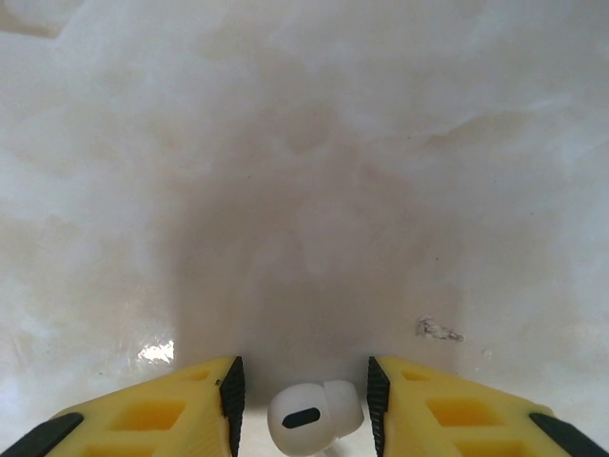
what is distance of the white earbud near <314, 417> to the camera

Roughly 8.6 centimeters

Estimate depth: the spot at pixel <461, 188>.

Roughly 8.2 centimeters

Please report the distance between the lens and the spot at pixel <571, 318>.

Roughly 8.9 centimeters

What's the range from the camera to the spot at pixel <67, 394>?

Roughly 9.5 centimeters

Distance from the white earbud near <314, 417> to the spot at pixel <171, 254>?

Roughly 5.0 centimeters

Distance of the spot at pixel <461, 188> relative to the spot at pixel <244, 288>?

Roughly 5.4 centimeters

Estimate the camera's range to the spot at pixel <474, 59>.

Roughly 7.6 centimeters

